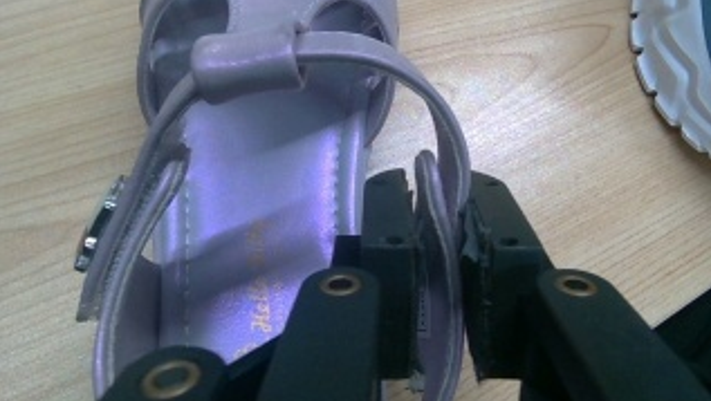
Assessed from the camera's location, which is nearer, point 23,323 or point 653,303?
point 23,323

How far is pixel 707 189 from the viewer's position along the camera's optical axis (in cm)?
16.5

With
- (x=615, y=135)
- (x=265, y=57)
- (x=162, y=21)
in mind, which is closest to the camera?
(x=265, y=57)

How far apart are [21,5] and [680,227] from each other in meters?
0.224

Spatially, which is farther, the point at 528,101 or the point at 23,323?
the point at 528,101

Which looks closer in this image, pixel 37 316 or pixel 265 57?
pixel 265 57

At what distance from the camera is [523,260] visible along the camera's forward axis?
0.077 m

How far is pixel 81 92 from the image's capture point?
0.494 ft

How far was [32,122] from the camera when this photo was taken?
0.145 metres

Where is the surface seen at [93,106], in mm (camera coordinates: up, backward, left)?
(27, -149, 76)

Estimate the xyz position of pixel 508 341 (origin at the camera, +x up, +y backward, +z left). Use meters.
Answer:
(-0.024, -0.079, -0.026)

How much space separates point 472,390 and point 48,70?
15.4 cm

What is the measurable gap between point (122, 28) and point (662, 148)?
0.616 feet

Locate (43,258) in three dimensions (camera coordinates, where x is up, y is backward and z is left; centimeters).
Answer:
(-1.5, -13.2, 8.0)

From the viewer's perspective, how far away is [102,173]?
142 millimetres

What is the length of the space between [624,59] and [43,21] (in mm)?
199

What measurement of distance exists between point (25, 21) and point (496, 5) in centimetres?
15.6

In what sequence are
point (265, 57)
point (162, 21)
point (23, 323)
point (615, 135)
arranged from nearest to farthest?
point (265, 57)
point (162, 21)
point (23, 323)
point (615, 135)

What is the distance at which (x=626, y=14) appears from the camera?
190mm

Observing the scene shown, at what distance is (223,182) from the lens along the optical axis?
11.4 centimetres

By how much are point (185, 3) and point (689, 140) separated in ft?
0.535

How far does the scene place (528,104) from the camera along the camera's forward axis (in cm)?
16.8

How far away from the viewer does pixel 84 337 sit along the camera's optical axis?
12.7 centimetres
